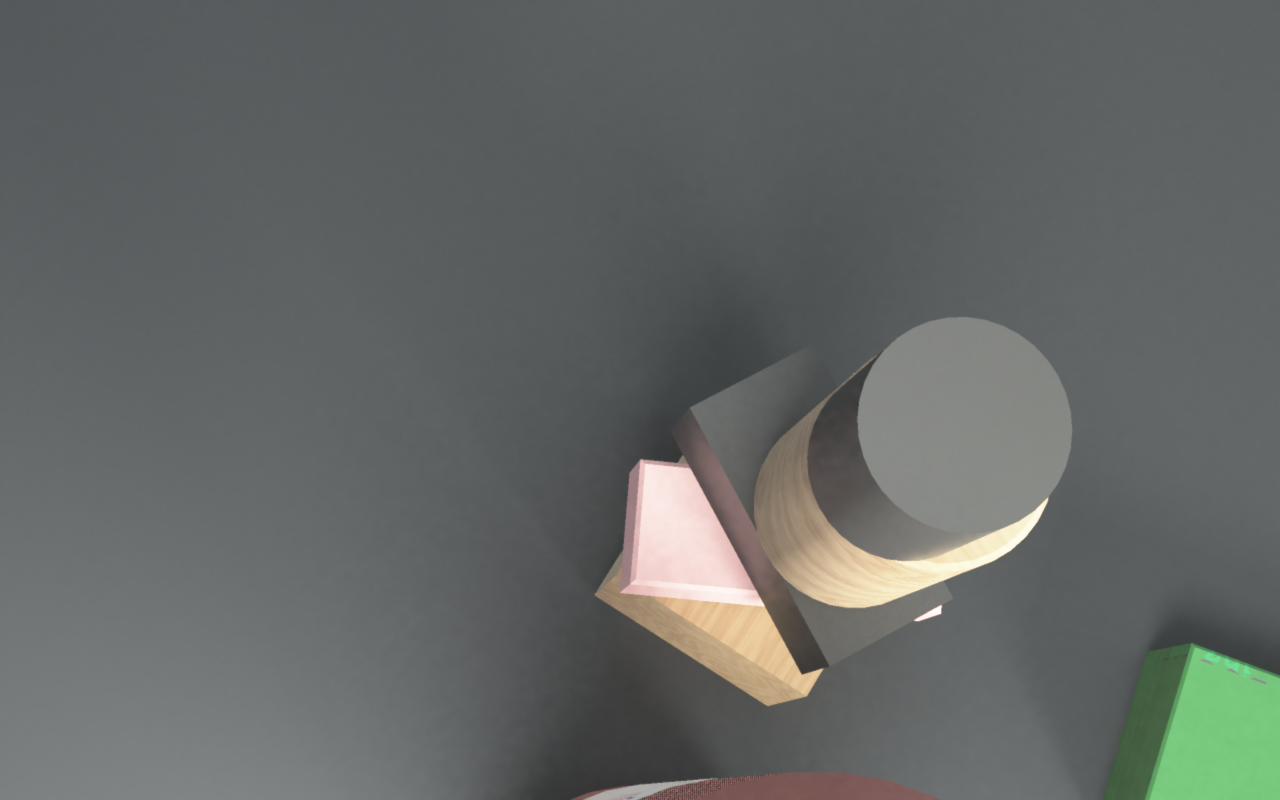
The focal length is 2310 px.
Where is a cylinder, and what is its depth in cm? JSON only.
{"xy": [940, 440], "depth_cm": 36.6}
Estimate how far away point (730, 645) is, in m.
0.531
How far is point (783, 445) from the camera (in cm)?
46.0
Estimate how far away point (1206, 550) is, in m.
0.603
